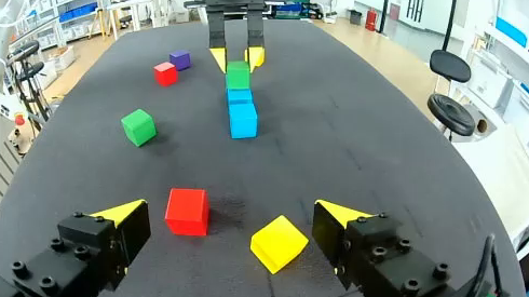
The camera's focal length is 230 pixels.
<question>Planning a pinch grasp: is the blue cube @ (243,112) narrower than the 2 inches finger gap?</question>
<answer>yes</answer>
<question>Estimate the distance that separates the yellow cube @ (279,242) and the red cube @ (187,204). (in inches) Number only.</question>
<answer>3.0</answer>
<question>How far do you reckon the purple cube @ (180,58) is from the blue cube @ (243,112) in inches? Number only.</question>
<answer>8.6</answer>
